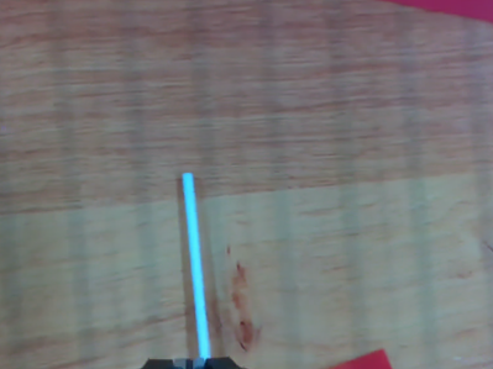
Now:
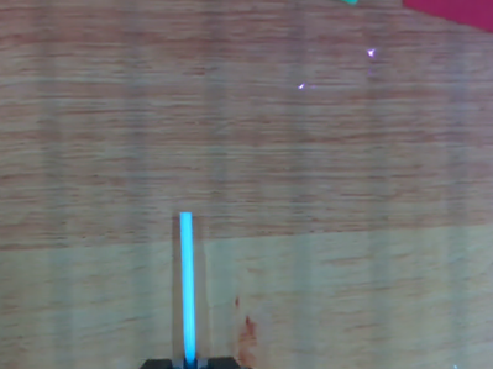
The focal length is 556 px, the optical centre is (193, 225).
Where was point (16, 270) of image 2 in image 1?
[40, 230]
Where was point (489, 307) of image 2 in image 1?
[450, 248]
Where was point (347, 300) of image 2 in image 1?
[323, 245]
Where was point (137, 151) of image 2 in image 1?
[137, 125]
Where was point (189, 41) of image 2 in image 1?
[177, 32]
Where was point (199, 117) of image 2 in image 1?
[188, 95]
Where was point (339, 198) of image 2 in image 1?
[311, 157]
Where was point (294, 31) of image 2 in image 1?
[265, 19]
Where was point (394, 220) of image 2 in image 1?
[360, 174]
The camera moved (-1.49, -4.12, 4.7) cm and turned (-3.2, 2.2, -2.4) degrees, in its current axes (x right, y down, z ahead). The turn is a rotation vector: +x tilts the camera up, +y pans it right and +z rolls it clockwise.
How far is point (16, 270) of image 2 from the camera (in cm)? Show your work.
Same point in image 1: (40, 230)
Lens distortion: small
Without the rotation = (40, 230) rotated by (3.2, -2.2, 2.4) degrees = (17, 192)
Shift in y = 192 - 270 = -78 px
Pixels from centre = 192 - 225 = -33 px
Depth = (focal length * move down - pixels from centre * move ahead) / shift = (556 * (-4.12) - (-33) * 4.7) / (-78) = (-2290.72 - (-155.1)) / (-78) = -2135.62 / (-78) = 27.4 cm
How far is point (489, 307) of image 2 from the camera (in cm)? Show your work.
Same point in image 1: (450, 248)
Lens distortion: small
Without the rotation = (450, 248) rotated by (3.2, -2.2, 2.4) degrees = (424, 227)
Shift in y = 227 - 307 = -80 px
Pixels from centre = 227 - 225 = 2 px
Depth = (focal length * move down - pixels from centre * move ahead) / shift = (556 * (-4.12) - 2 * 4.7) / (-80) = (-2290.72 - 9.4) / (-80) = -2300.12 / (-80) = 28.8 cm
